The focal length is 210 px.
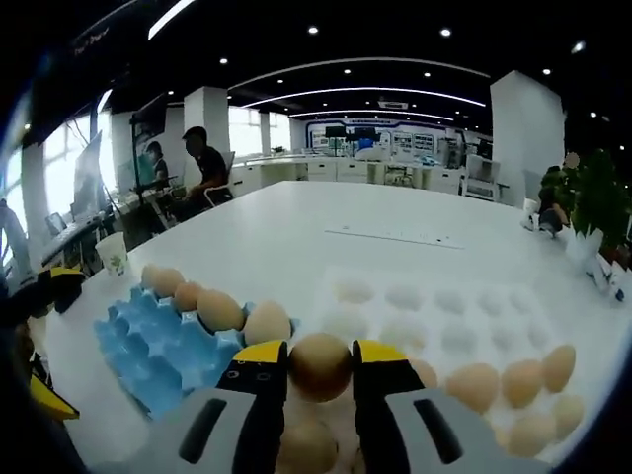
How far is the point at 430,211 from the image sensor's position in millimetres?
549

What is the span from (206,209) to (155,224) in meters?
0.629

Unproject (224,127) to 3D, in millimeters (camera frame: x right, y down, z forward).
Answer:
(-2109, -2608, 3763)

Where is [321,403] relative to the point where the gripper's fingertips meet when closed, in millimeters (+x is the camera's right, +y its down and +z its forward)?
(-10, 40, -29)

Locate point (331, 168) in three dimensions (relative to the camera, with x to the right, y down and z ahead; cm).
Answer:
(15.4, -99.8, 258.7)

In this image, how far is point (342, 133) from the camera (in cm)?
523.3

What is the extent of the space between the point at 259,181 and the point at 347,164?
138.4cm

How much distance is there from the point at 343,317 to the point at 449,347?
0.099 m

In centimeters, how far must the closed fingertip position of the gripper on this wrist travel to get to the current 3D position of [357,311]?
6.1

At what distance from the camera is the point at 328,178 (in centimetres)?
265.7

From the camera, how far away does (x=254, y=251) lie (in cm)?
37.3

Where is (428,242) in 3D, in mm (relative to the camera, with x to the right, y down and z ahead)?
(218, -5, 379)

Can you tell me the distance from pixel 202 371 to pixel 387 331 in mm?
152

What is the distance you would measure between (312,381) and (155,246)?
1.727ft

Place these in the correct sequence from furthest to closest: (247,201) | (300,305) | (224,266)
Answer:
(247,201) → (224,266) → (300,305)

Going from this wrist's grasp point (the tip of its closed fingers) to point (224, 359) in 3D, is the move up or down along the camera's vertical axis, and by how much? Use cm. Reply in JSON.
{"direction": "down", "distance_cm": 3.7}

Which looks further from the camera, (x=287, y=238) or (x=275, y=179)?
(x=275, y=179)

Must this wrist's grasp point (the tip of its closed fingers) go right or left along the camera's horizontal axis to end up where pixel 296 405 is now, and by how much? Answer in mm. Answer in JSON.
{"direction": "left", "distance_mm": 25}

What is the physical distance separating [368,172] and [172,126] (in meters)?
4.702

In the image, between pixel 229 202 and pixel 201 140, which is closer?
pixel 229 202

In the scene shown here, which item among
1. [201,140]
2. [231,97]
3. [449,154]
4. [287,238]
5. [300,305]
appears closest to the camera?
[300,305]

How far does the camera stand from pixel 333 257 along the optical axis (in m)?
0.346

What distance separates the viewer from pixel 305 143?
21.053ft

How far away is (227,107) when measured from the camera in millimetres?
3622

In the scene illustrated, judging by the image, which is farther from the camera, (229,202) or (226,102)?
(226,102)

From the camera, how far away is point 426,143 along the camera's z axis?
18.327ft

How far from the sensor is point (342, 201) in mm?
647
